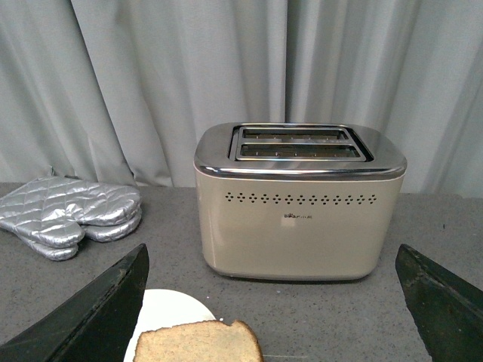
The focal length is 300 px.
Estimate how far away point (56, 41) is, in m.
0.478
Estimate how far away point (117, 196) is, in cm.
52.3
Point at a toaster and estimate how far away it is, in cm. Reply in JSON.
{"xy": [297, 204], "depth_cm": 33.9}
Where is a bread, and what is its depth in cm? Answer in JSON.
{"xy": [198, 343], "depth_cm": 31.3}
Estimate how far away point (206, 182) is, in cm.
34.1
